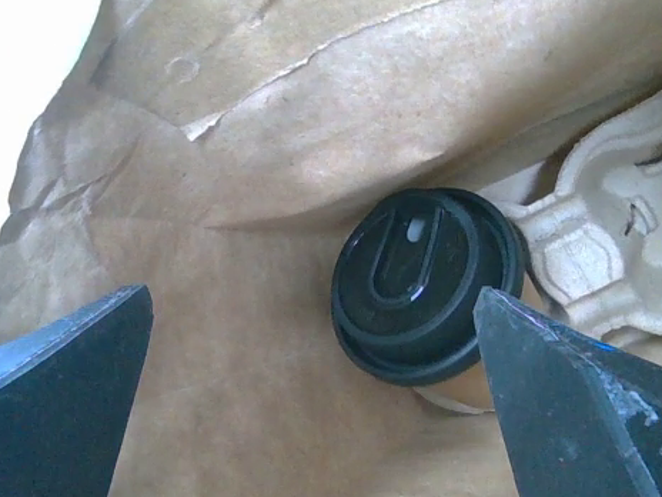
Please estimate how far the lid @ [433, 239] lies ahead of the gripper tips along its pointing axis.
roughly 6.0 cm

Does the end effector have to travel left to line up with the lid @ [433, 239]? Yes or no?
no

